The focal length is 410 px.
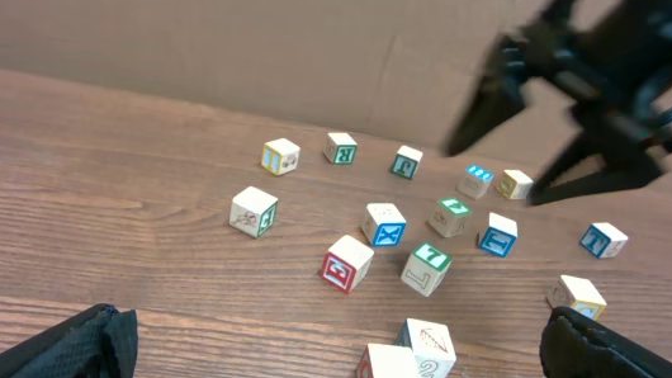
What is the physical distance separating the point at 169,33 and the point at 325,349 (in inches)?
18.44

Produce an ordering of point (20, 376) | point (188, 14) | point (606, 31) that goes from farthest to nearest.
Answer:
point (188, 14)
point (606, 31)
point (20, 376)

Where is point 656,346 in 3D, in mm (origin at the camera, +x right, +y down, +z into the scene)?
(292, 144, 382)

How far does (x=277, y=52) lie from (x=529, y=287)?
16.79 inches

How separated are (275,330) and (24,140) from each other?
335 mm

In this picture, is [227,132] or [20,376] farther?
[227,132]

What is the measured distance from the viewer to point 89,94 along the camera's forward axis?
0.526 m

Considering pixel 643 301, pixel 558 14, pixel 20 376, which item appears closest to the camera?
pixel 20 376

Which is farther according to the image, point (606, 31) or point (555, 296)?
point (555, 296)

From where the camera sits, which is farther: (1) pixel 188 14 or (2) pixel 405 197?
(1) pixel 188 14

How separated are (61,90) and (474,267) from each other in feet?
1.788

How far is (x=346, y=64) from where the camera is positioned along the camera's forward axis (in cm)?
58.3

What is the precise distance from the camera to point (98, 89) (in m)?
0.544

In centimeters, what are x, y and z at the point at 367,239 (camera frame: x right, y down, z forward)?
(3.0, 4.9, 41.0)

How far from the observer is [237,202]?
36.0 cm

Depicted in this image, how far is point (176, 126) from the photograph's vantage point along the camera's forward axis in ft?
1.679

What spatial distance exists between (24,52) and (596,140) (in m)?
0.679

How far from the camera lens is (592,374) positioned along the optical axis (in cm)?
7.9

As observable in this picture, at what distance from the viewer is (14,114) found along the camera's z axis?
1.448 feet

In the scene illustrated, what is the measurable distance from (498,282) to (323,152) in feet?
0.871

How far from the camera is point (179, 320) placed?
0.279 metres

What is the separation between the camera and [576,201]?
619 millimetres

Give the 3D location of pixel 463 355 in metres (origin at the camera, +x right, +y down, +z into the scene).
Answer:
(0.097, 0.127, 0.316)
